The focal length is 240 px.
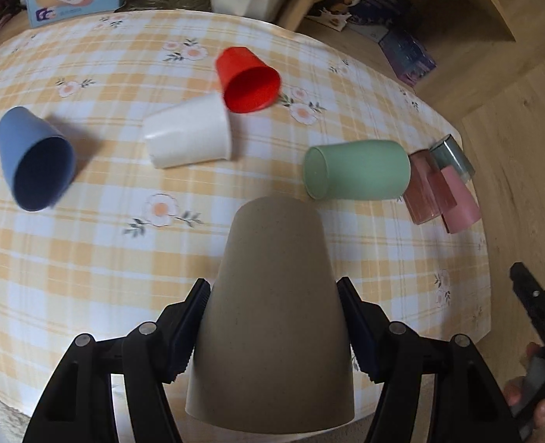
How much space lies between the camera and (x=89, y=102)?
0.613ft

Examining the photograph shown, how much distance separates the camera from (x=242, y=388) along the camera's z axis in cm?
6.2

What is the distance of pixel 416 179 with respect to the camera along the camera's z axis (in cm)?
27.4

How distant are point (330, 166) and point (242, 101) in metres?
0.133

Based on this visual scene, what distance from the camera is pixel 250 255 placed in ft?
0.336

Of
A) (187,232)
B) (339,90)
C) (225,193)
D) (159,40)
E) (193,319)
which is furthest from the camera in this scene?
(339,90)

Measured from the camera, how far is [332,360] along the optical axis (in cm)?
7.3

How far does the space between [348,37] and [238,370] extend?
0.720 m

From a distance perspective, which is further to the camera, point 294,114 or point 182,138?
point 294,114

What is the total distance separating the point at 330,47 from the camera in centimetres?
36.1

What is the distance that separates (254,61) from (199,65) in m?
0.098

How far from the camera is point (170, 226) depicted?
0.192 meters

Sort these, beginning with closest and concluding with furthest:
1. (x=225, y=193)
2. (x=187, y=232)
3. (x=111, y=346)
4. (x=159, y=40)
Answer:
(x=111, y=346)
(x=187, y=232)
(x=225, y=193)
(x=159, y=40)

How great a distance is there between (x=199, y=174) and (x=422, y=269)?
31.1 cm

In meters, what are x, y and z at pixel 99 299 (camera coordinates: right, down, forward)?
(-0.142, 0.064, 0.152)

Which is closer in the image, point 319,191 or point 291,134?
point 319,191

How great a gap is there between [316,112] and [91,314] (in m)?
0.340

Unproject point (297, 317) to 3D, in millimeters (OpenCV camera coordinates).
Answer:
(9, 34, 81)

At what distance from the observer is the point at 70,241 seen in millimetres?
153

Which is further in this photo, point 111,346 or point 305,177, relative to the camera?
point 305,177

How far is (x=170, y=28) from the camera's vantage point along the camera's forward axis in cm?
25.6

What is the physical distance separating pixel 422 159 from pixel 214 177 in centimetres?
26.3

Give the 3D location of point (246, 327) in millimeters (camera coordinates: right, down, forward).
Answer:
(-9, 37, 78)
